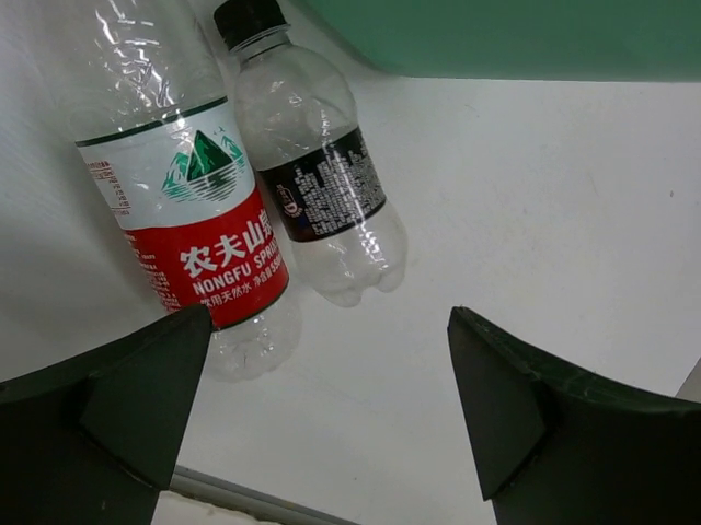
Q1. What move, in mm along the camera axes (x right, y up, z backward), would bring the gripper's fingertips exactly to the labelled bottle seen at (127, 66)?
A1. -72, 89, -4

